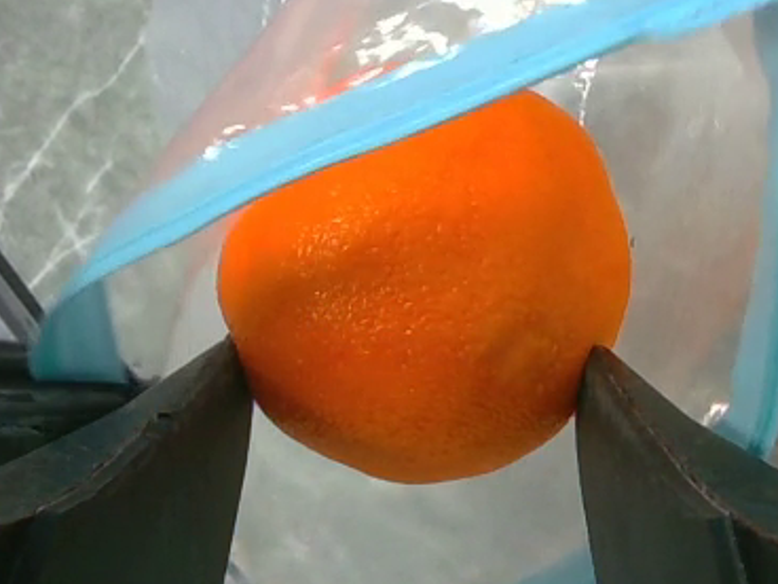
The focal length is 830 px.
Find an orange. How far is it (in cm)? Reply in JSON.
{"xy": [417, 295], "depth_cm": 12.5}
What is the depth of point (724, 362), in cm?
26.3
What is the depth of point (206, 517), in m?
0.118
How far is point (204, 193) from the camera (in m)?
0.105
